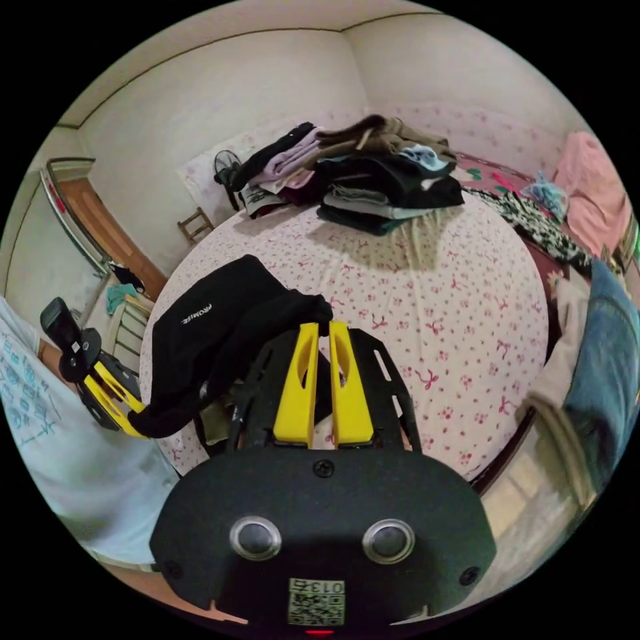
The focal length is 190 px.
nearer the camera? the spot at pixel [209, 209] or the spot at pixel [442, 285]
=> the spot at pixel [442, 285]
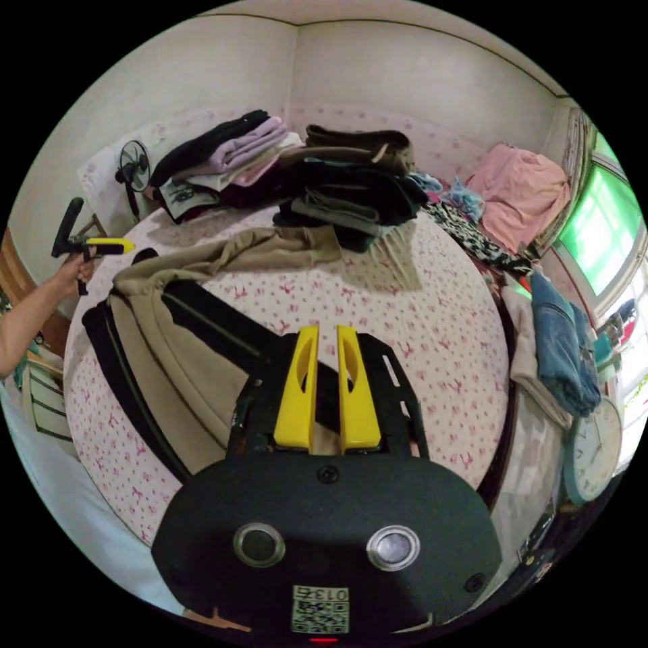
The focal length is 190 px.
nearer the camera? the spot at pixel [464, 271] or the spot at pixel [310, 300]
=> the spot at pixel [310, 300]
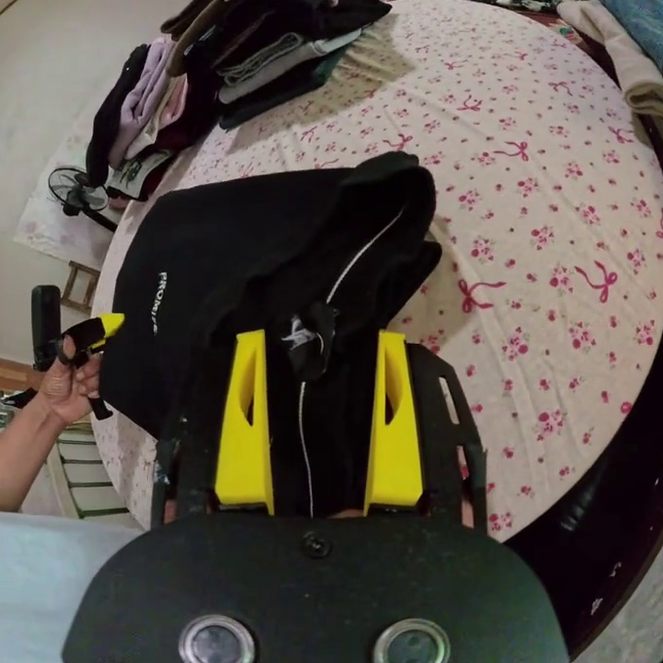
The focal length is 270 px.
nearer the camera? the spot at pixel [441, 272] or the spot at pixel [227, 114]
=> the spot at pixel [441, 272]
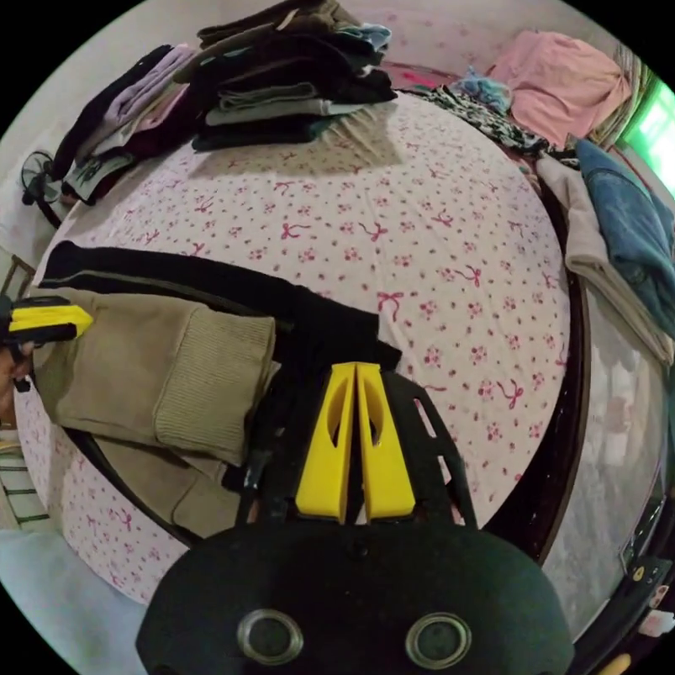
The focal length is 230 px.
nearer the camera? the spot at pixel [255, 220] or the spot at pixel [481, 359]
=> the spot at pixel [481, 359]
